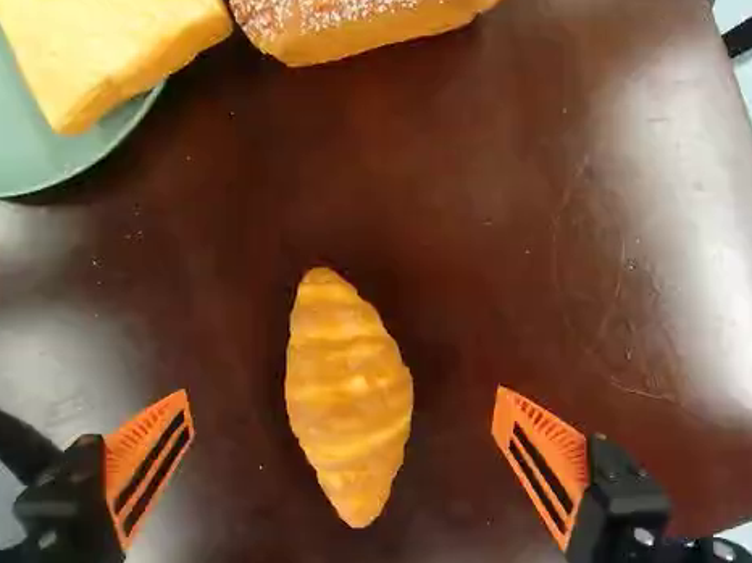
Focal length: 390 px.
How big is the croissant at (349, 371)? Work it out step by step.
Real size ≈ 12.3 cm
Opposite edges: (339, 515), (356, 292)
Apparent size = √((356 − 339)² + (515 − 292)²) = 224 px
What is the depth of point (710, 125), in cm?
19.8
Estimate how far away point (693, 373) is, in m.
0.21
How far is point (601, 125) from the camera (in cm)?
20.3
